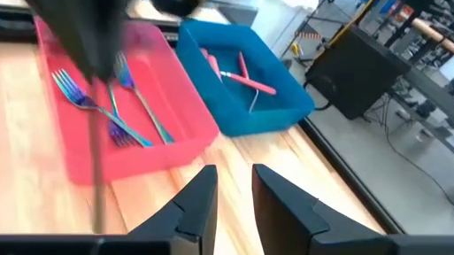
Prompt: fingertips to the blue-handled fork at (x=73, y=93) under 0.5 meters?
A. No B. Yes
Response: B. Yes

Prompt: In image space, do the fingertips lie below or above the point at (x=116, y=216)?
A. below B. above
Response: B. above

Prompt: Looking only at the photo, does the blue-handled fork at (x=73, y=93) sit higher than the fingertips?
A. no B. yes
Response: B. yes

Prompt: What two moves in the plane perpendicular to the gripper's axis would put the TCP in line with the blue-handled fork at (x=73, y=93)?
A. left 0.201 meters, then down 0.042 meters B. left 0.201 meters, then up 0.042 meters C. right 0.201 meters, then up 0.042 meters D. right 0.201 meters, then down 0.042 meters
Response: A. left 0.201 meters, then down 0.042 meters

